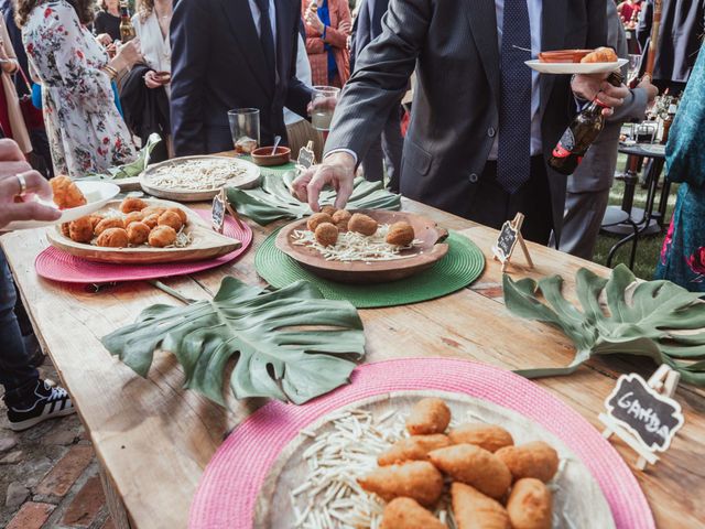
Going by depth from the camera, is pixel (380,370) the nearer one relative to the pink woven placemat seen at (133,272)? Write 1 for yes and 0 for no.
1
For the green woven placemat seen at (380,294) and pixel (364,418), whose distance to the camera is larger?
the green woven placemat seen at (380,294)
Estimate depth: pixel (485,115).
162 centimetres
which of pixel (366,94) and the round wooden plate seen at (145,252) does the camera see from farther away
pixel (366,94)
From the green woven placemat seen at (380,294), how far is the round wooden plate seen at (145,252)?
41 centimetres
From the pink woven placemat seen at (133,272), how far is pixel (485,115)?
82 centimetres
